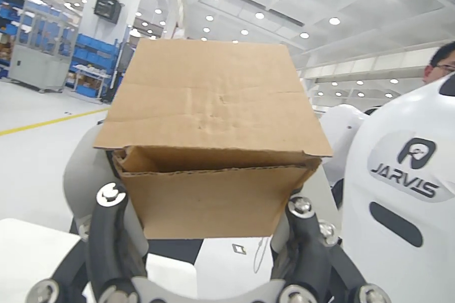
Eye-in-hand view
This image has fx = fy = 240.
What width must the gripper clear to close on the carton located at [210, 112]?
a: 0.080 m
b: 0.356 m
c: 0.038 m
d: 0.169 m

a

How far off is the carton located at [210, 112] from whoever took this picture?
a: 0.053 m
b: 0.157 m
c: 0.092 m
d: 0.269 m

c

